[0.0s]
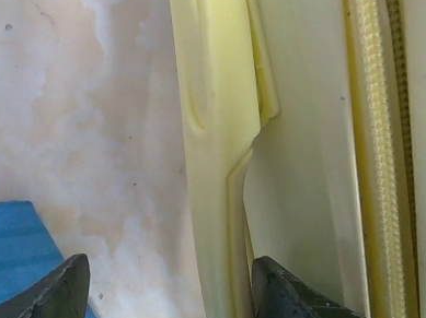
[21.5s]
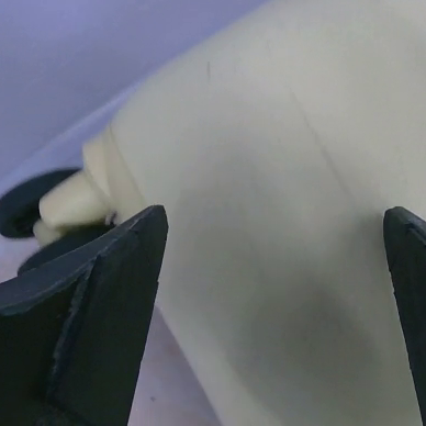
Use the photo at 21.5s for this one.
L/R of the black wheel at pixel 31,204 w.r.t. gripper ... Left.
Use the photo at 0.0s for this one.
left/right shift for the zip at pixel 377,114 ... 42 mm to the right.
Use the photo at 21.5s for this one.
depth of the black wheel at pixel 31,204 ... 224 mm.
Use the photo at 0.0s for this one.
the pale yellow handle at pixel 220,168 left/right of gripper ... Right.
